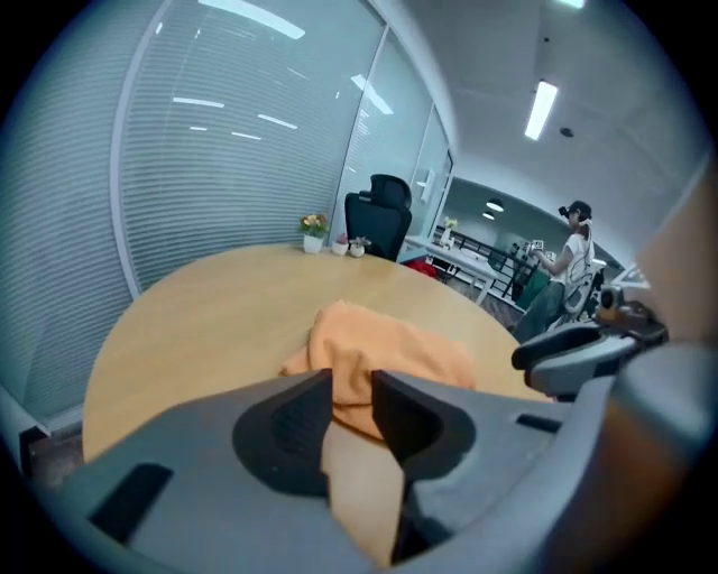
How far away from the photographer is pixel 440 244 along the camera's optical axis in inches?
70.43

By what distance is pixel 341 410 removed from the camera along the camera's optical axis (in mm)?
169

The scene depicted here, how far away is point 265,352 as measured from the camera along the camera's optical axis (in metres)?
0.219

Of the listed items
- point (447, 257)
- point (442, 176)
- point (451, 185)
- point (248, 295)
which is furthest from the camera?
point (451, 185)

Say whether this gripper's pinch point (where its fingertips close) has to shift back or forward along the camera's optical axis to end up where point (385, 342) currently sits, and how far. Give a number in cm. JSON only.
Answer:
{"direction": "forward", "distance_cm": 12.7}

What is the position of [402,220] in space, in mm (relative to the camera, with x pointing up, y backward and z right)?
(324, -781, 220)

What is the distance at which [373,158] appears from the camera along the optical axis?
107.8 centimetres

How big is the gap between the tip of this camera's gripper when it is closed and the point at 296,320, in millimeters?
222

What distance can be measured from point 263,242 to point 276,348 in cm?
73.6

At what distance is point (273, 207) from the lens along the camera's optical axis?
2.438ft

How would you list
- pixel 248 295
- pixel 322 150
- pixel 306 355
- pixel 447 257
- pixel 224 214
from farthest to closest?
pixel 447 257
pixel 322 150
pixel 224 214
pixel 248 295
pixel 306 355

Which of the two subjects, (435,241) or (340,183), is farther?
(435,241)

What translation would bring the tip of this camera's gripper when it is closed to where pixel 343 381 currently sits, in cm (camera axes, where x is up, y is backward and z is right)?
(-5.8, -7.1, -2.4)

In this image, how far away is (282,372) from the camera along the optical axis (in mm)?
199

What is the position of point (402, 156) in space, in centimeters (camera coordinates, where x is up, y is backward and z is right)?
(123.5, -134.2, 42.6)

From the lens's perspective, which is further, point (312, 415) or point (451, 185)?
point (451, 185)

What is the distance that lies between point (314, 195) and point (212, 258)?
680 millimetres

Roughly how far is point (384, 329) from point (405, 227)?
67.7cm

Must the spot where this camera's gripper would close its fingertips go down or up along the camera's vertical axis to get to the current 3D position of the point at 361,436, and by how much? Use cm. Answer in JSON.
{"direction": "down", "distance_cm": 11.3}

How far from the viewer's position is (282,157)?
0.642 metres

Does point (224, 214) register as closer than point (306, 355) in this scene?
No

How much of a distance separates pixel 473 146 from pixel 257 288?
4.527 meters

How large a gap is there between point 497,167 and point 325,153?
3780 mm

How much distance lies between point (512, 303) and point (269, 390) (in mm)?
4827

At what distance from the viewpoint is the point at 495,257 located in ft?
10.622

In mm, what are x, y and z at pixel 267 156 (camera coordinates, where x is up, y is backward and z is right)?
(580, -590, -399)

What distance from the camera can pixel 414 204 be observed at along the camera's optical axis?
80.89 inches
